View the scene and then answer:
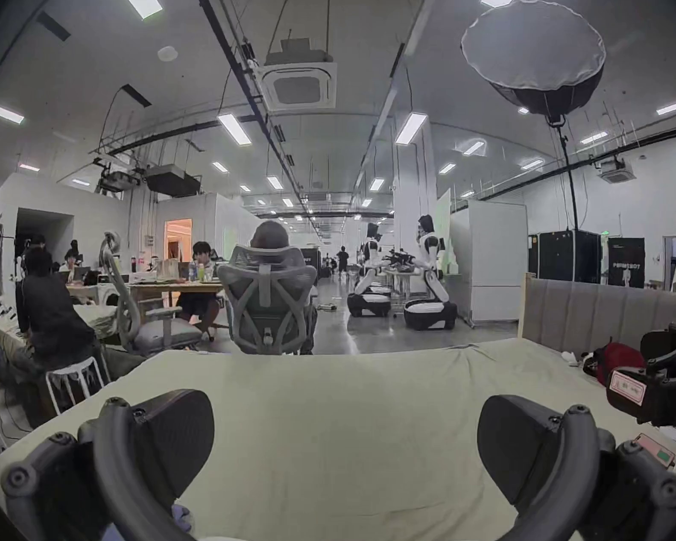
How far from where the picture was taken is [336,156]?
7386 mm

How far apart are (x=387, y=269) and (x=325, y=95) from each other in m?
2.809

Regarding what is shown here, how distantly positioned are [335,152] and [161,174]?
5.142m

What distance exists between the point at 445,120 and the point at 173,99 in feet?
22.360

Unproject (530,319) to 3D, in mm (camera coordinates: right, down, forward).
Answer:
(1068, 264, 1057)

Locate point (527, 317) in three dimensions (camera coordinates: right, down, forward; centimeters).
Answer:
(106.9, 25.5, 108.6)

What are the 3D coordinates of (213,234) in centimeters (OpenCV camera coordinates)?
(-346.7, -103.0, 617.8)

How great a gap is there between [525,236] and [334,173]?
21.437 feet

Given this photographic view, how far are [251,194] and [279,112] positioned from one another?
3.398 m

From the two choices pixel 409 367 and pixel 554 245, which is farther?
pixel 554 245

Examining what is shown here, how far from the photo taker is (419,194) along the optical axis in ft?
19.072

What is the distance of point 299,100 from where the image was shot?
9.528 ft

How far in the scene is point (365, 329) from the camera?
3163 mm

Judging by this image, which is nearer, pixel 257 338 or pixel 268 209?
pixel 257 338

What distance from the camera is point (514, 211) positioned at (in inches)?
112.10

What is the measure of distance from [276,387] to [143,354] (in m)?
1.143

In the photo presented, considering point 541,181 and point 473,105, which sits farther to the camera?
point 541,181

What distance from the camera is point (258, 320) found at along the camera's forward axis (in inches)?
51.04

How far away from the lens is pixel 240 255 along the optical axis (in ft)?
3.706

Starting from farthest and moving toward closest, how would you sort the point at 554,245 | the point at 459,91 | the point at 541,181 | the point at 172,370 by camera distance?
the point at 541,181, the point at 459,91, the point at 554,245, the point at 172,370

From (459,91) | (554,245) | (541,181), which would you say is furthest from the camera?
(541,181)

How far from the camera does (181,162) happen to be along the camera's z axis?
574.8cm

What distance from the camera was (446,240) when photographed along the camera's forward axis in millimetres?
3568
